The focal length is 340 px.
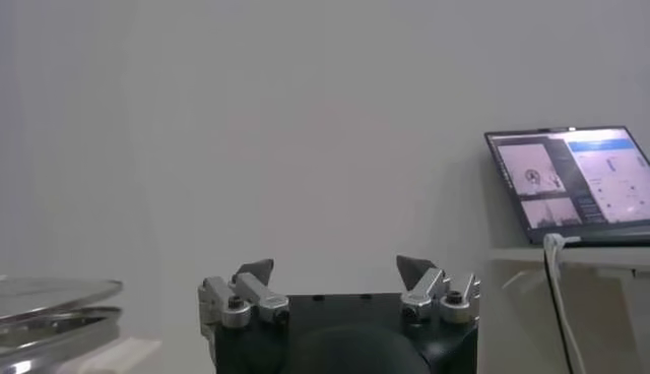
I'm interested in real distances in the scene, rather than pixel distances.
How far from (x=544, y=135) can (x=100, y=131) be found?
36.38 inches

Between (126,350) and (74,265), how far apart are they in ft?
1.36

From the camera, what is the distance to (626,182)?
71.0cm

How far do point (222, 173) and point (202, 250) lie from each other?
0.15 meters

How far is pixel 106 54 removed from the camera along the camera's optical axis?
0.66 metres

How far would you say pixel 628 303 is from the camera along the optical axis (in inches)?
20.07

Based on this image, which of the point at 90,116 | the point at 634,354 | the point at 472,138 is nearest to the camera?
the point at 634,354

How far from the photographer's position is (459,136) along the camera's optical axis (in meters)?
0.73

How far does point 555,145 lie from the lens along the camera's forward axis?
72.8 centimetres

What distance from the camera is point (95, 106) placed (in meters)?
0.64

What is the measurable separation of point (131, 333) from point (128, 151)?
0.34 meters

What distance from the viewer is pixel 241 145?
66.7cm

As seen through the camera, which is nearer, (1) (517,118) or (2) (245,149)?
(2) (245,149)

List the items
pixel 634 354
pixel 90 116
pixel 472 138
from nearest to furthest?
pixel 634 354 → pixel 90 116 → pixel 472 138

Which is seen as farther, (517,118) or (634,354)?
(517,118)

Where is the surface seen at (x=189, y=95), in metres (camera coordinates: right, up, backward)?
(-0.276, 0.195, -0.666)

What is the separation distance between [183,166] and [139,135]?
103 mm

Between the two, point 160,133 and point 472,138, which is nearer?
point 160,133

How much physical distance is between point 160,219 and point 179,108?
22.0 cm

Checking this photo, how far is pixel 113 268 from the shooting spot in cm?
60.8

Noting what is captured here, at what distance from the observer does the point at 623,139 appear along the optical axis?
0.76 meters

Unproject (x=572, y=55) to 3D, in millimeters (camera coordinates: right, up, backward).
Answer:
(600, 336, -810)

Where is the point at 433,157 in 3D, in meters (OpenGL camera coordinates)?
(0.228, 0.077, -0.719)
